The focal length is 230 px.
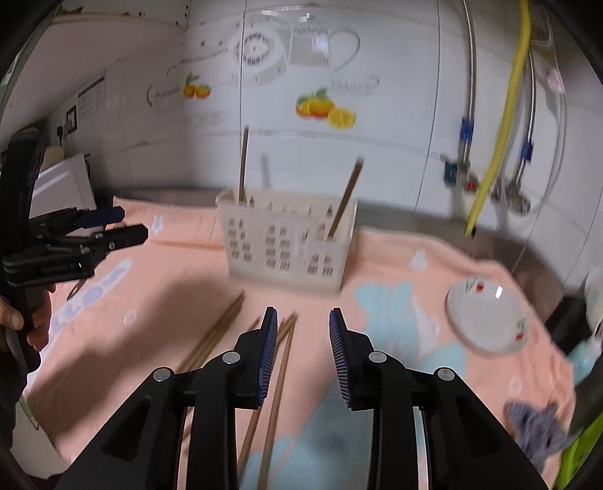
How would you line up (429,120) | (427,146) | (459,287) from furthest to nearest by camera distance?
1. (459,287)
2. (427,146)
3. (429,120)

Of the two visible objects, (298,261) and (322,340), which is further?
(298,261)

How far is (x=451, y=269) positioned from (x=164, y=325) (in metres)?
0.506

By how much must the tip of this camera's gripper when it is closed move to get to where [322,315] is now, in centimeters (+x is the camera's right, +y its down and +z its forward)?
(3.0, 5.1, 20.5)

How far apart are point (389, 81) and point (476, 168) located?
218 mm

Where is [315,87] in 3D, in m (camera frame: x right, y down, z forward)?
(0.023, -0.270, 0.300)

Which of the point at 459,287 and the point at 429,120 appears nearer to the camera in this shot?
the point at 429,120

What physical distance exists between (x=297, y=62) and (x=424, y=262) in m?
0.421

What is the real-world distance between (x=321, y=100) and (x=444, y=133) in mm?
213

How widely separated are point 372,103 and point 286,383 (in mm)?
417

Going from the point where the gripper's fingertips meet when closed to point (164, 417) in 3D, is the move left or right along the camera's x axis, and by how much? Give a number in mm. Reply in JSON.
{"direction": "left", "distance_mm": 40}

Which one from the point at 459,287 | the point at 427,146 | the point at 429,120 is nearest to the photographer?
the point at 429,120

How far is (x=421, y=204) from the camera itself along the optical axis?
14.91 inches

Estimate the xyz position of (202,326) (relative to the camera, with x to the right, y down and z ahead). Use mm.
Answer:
(-142, 100, 302)

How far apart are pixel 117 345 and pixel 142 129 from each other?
445mm

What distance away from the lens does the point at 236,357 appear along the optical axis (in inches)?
2.99

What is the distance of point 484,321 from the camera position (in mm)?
302

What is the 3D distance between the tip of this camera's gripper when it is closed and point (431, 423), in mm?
90

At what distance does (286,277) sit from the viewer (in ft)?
1.153

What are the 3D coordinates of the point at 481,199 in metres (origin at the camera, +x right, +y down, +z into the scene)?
(0.335, -0.106, 0.327)

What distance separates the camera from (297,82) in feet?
0.981

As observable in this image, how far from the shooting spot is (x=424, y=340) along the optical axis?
293 millimetres

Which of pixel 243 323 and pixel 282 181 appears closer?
pixel 243 323

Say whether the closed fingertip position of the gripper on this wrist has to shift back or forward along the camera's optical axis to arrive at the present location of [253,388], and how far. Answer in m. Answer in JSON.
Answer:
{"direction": "back", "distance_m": 0.064}

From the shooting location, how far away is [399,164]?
1.143 feet

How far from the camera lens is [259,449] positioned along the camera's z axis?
0.175m

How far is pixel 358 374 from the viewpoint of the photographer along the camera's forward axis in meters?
0.072
